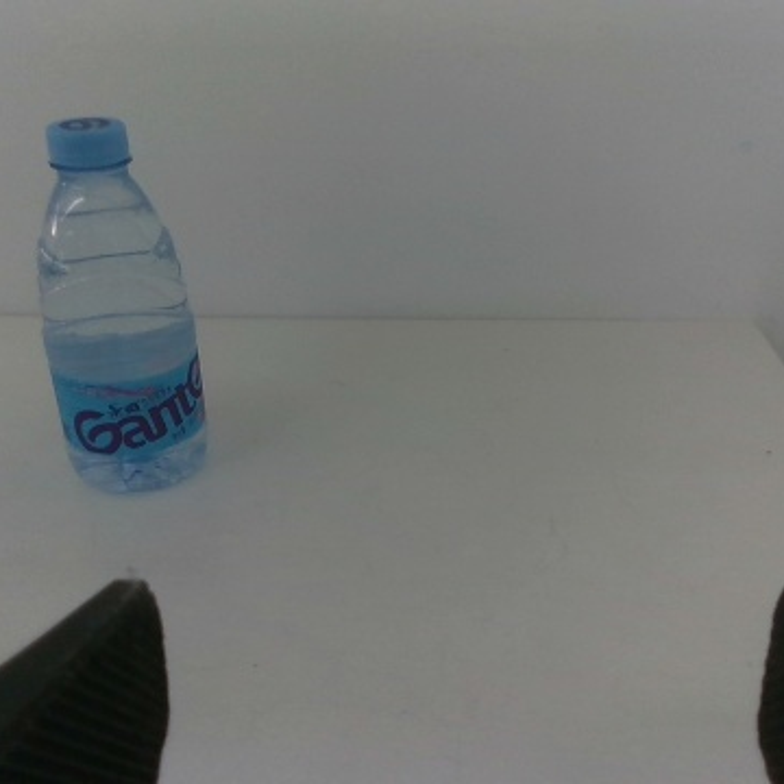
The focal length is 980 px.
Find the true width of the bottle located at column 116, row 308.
6.1 centimeters
